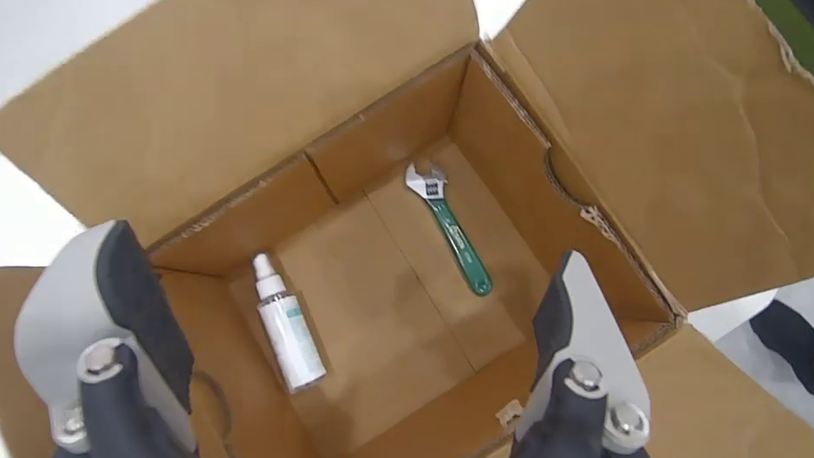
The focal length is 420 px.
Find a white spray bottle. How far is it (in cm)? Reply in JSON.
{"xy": [284, 328], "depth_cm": 39.6}
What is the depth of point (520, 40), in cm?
27.7
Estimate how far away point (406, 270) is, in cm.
43.2
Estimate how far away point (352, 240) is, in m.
0.442
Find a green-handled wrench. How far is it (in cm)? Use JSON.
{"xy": [450, 227], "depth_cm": 42.3}
